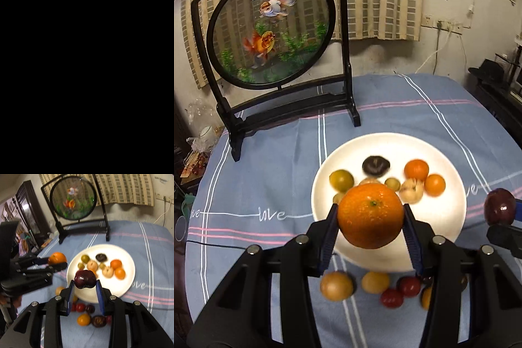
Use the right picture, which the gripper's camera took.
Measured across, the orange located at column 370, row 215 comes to 4.3 cm.
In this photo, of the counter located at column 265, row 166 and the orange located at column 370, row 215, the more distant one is the counter.
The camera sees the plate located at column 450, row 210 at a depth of 25.7 cm.
